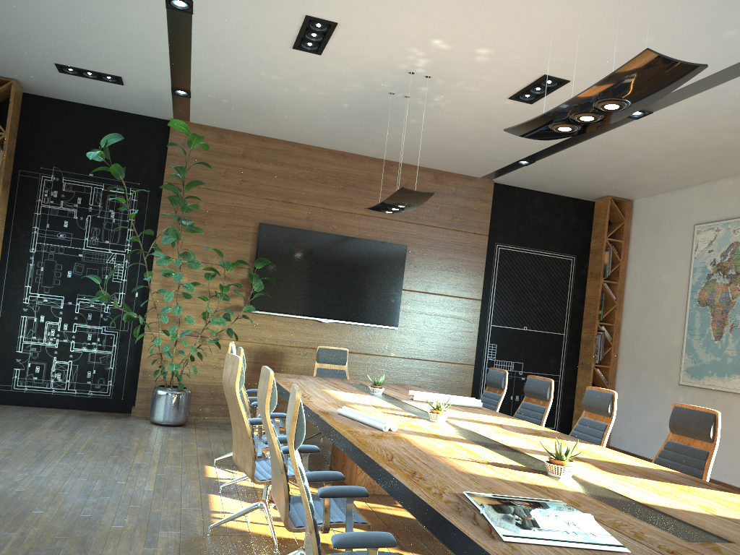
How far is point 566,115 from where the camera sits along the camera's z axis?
315 centimetres

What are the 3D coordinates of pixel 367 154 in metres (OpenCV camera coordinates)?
(-0.03, -2.05, 8.60)

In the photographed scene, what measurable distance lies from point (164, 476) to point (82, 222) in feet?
13.1

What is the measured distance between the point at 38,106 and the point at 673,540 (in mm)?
8102

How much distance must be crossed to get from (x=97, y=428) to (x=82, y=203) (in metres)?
2.81

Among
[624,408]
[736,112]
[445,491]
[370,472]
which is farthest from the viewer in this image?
[624,408]

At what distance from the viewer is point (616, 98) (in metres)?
2.88

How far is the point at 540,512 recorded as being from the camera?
7.06 feet

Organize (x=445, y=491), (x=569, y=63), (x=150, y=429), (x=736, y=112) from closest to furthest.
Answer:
1. (x=445, y=491)
2. (x=569, y=63)
3. (x=736, y=112)
4. (x=150, y=429)

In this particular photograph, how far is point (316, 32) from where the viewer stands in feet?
17.0

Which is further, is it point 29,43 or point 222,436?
point 222,436

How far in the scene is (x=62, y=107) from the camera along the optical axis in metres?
7.74

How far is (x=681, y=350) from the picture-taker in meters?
8.20

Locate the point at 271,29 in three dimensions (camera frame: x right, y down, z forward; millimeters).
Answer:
(-803, -2262, 5212)

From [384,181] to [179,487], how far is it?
520cm

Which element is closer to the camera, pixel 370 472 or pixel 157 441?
pixel 370 472

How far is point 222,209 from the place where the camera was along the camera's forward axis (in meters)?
8.16

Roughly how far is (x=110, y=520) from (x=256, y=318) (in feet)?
14.5

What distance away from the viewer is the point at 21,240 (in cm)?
761

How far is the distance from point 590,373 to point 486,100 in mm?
4666

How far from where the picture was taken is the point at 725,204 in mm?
7791

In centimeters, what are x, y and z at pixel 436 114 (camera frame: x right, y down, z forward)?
(70, -204, 677)

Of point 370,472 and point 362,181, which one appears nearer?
point 370,472
